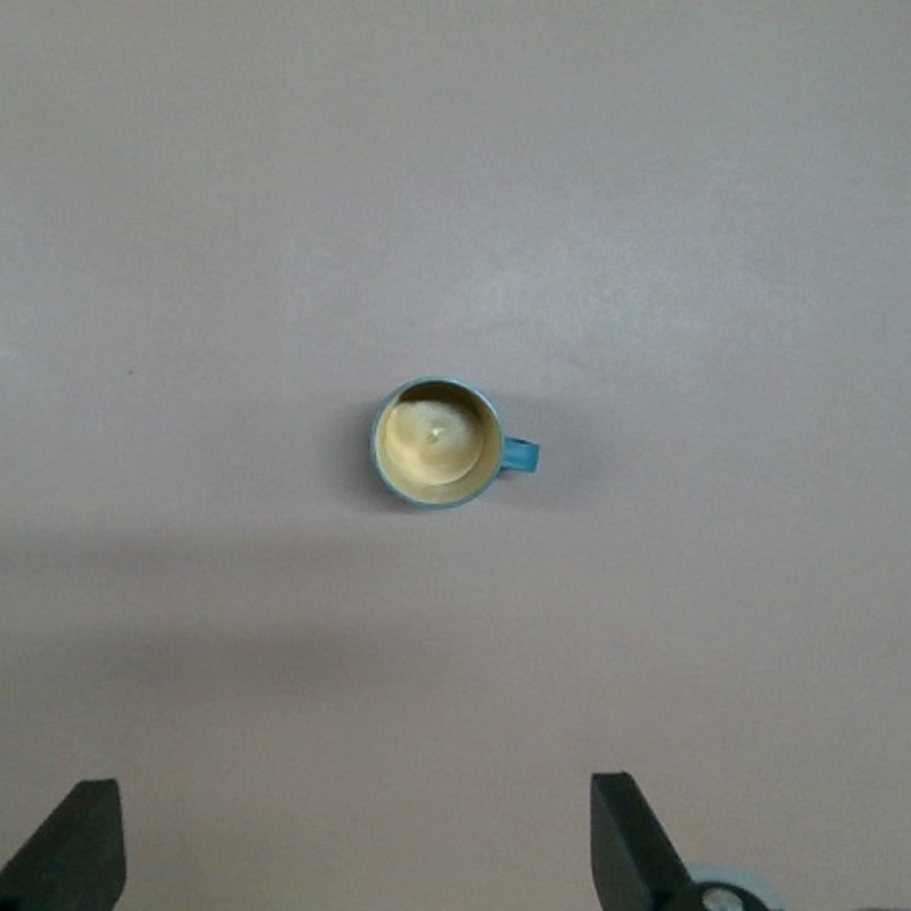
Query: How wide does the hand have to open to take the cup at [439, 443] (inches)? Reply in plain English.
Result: The cup at [439, 443] measures 3.7 inches across.
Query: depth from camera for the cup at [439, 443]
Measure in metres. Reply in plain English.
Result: From where the picture was taken, the cup at [439, 443] is about 0.582 metres away.
